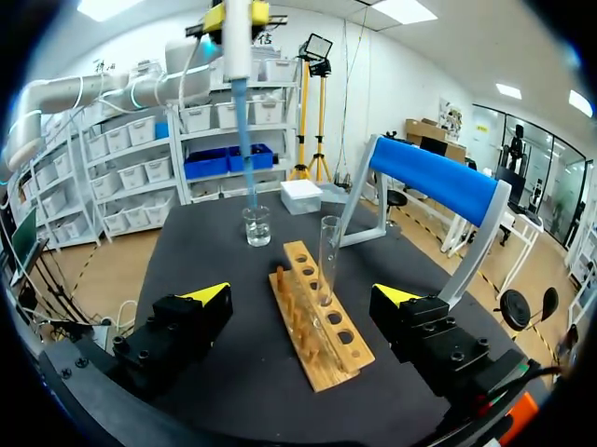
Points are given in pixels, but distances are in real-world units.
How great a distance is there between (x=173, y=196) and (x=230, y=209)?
1603 millimetres

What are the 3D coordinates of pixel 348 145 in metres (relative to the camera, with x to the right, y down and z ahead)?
(0.657, -1.038, 2.646)

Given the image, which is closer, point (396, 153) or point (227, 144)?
point (396, 153)

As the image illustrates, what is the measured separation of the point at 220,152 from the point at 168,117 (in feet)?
2.600

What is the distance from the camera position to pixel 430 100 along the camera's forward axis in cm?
271.2

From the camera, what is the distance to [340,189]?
710 millimetres

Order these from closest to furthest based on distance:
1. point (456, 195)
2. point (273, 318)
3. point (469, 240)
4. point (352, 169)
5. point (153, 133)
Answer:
1. point (456, 195)
2. point (273, 318)
3. point (153, 133)
4. point (469, 240)
5. point (352, 169)

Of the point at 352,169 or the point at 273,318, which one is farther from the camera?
the point at 352,169

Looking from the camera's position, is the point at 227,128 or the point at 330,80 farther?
the point at 330,80

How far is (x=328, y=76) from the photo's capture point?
204.0 centimetres

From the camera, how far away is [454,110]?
2.994 meters

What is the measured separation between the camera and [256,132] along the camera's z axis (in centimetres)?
214.9

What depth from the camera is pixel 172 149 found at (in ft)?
4.630

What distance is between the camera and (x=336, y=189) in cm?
72.0

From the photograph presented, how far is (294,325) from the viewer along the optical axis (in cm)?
26.3

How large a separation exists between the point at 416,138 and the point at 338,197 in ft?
9.885

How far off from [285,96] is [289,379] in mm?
2326

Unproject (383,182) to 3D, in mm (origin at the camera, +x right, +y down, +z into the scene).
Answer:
(192, -85, 433)

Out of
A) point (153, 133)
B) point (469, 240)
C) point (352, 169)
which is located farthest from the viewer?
point (352, 169)

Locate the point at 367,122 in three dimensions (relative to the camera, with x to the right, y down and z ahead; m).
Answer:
(0.953, -1.414, 2.562)

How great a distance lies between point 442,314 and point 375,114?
312.0 centimetres

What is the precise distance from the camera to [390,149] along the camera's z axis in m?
0.336

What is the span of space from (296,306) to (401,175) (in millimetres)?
292
